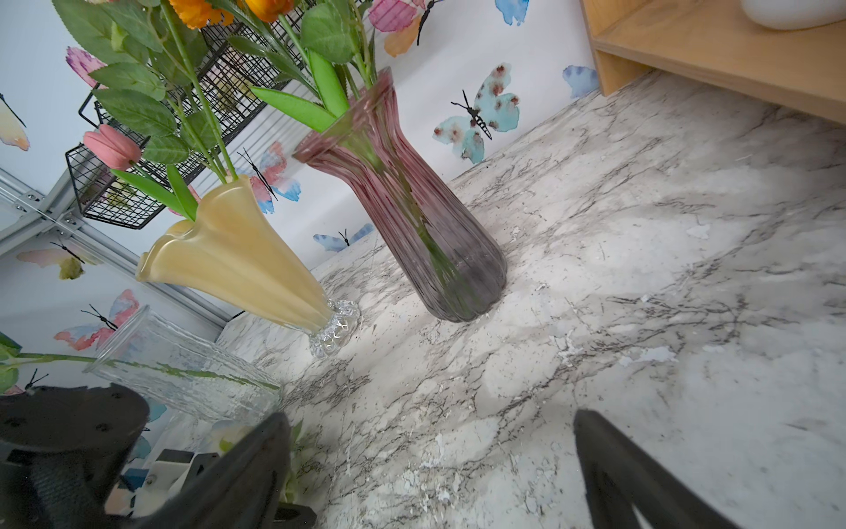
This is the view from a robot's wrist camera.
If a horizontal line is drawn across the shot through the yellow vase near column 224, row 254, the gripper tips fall below it.
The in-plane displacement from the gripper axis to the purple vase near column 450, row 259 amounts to 0.8 inches to the right and 1.2 inches down.
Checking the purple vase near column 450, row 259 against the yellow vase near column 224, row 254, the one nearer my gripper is the purple vase.
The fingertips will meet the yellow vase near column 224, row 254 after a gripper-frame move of 8.1 inches to the left, 1.5 inches down and 8.2 inches forward.
